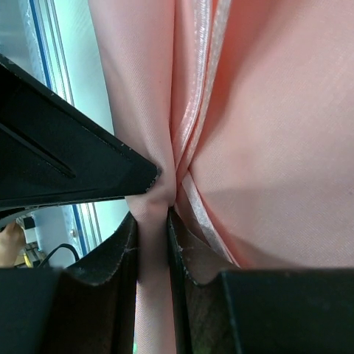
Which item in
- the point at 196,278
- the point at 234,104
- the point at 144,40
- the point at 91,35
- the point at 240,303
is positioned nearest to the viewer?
the point at 240,303

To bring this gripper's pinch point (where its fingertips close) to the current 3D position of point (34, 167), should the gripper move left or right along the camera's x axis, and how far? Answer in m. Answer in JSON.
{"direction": "left", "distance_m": 0.049}

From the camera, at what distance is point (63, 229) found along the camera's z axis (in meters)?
0.414

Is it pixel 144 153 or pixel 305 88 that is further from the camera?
pixel 144 153

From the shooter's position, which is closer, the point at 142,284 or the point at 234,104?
the point at 234,104

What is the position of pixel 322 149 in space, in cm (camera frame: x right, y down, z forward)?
(4.0, -0.8, 8.2)

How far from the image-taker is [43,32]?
0.297m

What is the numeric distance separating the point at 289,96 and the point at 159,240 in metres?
0.080

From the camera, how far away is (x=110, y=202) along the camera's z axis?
232 mm

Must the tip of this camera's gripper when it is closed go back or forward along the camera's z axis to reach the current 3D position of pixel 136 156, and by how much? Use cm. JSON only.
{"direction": "back", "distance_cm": 2.7}

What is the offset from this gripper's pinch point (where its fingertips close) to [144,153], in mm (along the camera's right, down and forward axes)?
(-2, -32, -18)

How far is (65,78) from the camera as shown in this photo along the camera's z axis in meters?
0.262

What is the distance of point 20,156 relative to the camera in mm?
119

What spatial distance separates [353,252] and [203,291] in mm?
55

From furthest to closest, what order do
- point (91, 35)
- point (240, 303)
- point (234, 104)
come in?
point (91, 35) → point (234, 104) → point (240, 303)

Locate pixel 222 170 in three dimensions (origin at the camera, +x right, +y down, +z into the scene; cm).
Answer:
(1.8, -0.2, 11.5)

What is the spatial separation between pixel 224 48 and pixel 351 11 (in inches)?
1.63

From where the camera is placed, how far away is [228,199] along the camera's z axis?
115 mm

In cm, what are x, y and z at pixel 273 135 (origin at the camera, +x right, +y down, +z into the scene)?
(3.0, -1.3, 9.3)

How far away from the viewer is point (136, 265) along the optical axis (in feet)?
0.396

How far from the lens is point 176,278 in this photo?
0.106 metres

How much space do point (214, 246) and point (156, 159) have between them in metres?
0.046

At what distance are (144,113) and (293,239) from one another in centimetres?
7.8

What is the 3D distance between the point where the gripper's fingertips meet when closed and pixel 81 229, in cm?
19.8

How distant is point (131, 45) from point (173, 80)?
0.079 feet

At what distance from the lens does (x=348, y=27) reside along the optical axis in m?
0.071
